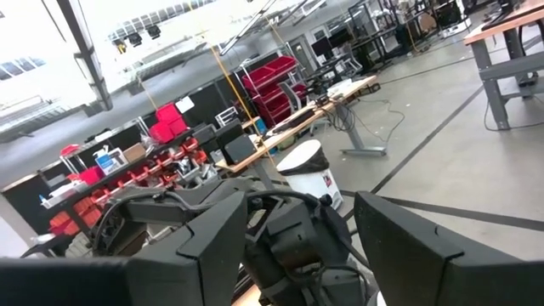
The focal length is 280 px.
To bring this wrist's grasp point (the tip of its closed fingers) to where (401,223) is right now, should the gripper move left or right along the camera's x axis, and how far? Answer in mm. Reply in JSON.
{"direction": "right", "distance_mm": 25}

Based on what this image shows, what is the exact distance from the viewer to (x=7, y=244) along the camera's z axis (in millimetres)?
4008

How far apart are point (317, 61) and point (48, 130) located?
4.84 m

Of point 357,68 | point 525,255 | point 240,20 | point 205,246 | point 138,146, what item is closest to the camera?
point 205,246

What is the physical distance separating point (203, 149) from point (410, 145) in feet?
6.83

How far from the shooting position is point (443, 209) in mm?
1822

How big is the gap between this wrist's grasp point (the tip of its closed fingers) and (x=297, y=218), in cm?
17.9

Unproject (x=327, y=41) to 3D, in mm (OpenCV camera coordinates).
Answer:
(1101, -2304, 5548)

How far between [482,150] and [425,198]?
0.68 m

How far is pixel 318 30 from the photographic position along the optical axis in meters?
5.55

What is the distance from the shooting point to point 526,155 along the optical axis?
1.88 meters

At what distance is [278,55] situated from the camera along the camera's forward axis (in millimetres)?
5433

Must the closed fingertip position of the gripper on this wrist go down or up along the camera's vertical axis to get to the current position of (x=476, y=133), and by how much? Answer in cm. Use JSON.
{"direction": "up", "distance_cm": 20.5}

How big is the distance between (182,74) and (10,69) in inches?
90.41

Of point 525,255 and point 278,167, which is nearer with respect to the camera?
point 525,255

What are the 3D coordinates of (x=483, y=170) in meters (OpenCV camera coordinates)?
(1.509, 0.112, 1.954)

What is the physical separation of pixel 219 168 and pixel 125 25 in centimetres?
285.0

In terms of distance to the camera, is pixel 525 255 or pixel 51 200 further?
pixel 51 200

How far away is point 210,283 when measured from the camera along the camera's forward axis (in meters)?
0.07

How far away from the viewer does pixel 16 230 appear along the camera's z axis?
4025mm

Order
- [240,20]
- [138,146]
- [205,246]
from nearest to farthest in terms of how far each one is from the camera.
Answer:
[205,246], [138,146], [240,20]

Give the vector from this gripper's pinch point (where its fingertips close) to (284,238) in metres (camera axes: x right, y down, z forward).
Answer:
(0.001, 0.068, 0.176)

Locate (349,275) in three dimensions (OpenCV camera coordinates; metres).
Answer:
(0.086, 0.136, 0.308)

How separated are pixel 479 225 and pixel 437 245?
1.93 m

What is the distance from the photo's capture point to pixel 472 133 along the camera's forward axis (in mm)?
2464

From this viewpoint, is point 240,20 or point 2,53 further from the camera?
point 240,20

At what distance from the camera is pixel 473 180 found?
6.287 ft
